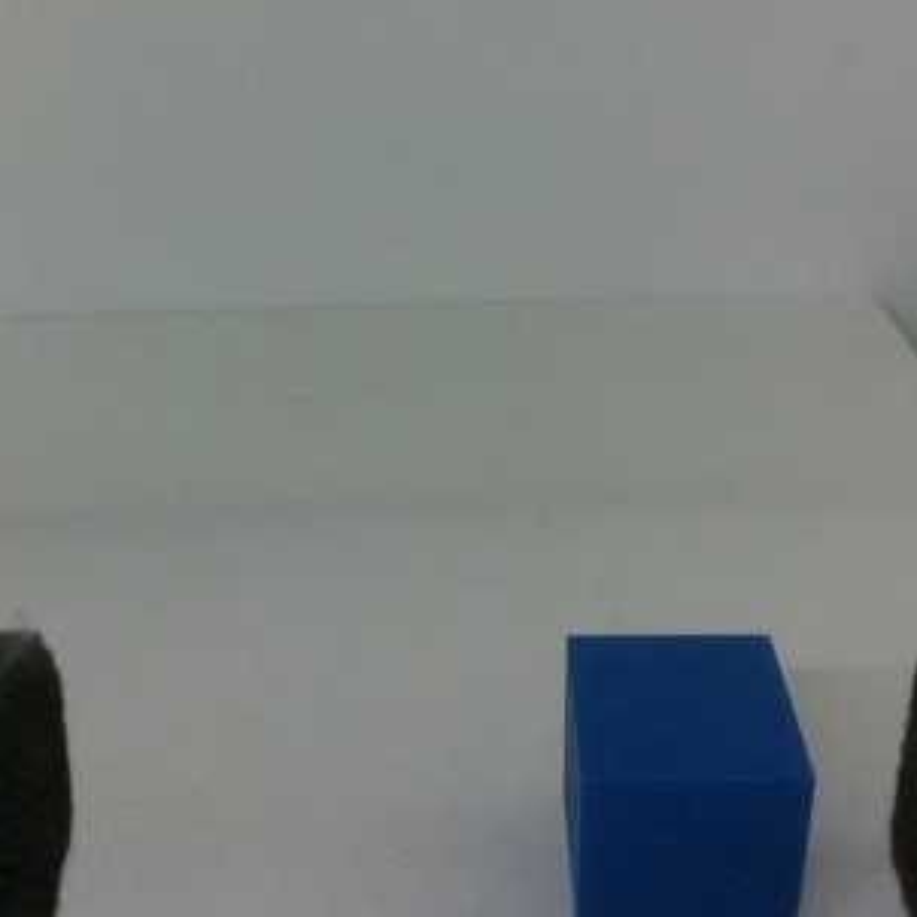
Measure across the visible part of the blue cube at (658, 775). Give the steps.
Actual size ≈ 5.3 cm
Edge pixels: (566, 775), (815, 775)
Apparent size = 815 − 566 = 249 px
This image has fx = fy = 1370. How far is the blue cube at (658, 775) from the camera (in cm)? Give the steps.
Distance = focal length × actual size / apparent size = 1370 × 5.3 / 249 = 29.2 cm
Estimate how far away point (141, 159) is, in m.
0.618
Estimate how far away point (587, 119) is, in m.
0.609
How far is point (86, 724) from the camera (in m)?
0.394
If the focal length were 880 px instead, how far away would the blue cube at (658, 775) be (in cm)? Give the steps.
Distance = focal length × actual size / apparent size = 880 × 5.3 / 249 = 18.7 cm
